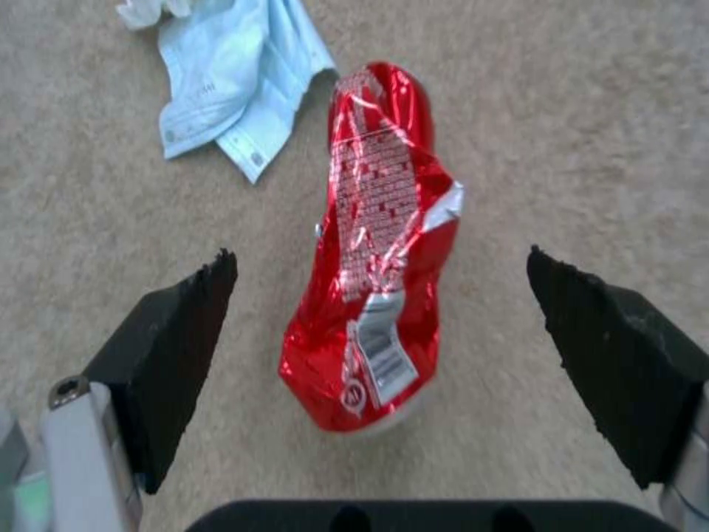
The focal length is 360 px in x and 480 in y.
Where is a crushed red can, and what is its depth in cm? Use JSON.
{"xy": [377, 244], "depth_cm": 13.5}
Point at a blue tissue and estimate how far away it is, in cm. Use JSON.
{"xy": [236, 96], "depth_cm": 21.1}
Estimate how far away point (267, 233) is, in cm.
20.2
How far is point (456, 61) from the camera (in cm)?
21.4
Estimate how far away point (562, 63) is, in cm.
20.6
